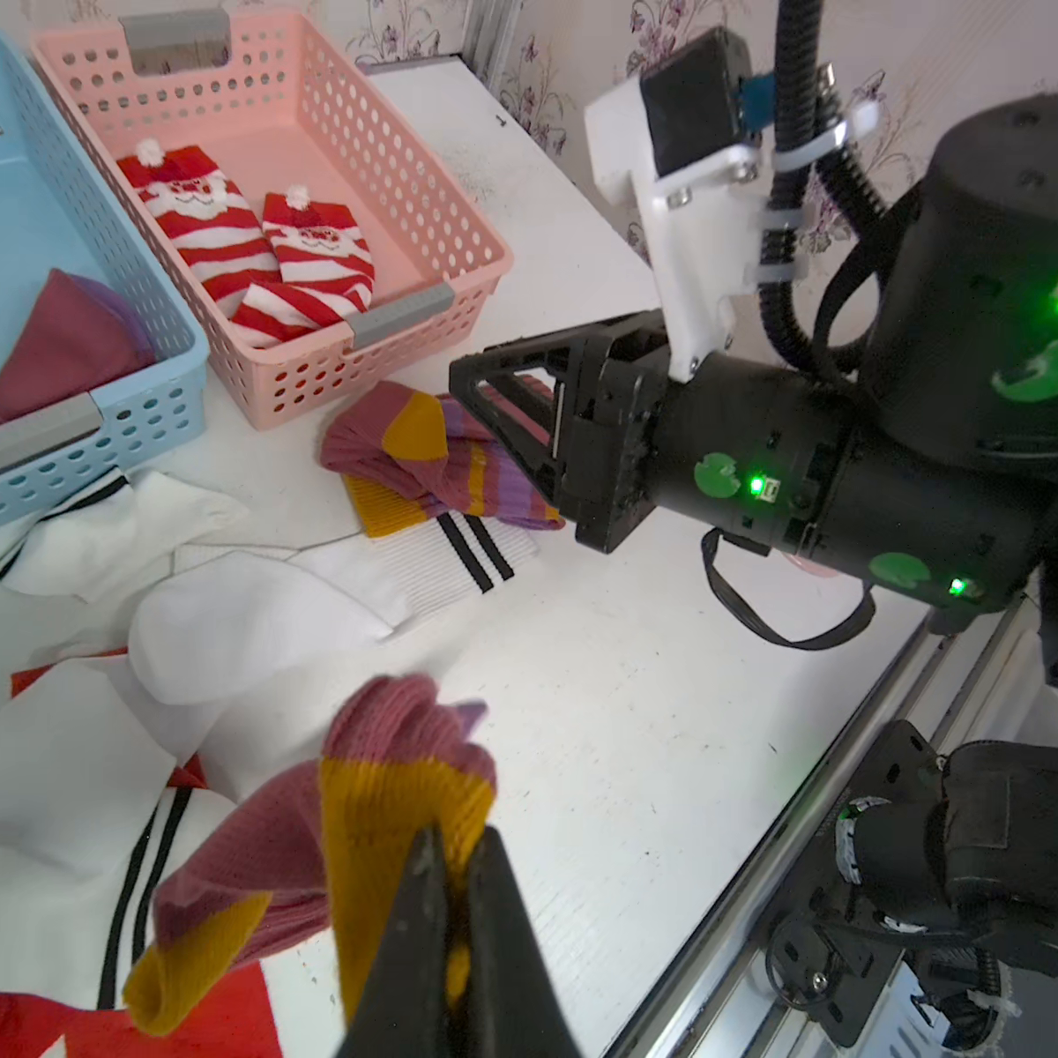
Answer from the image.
Which border of the frame, right or left, lies furthest from the white sock located at <120, 523>? right
If the camera had to face away from the pink basket located at <290, 119>, which way would it rotate, left or right? right
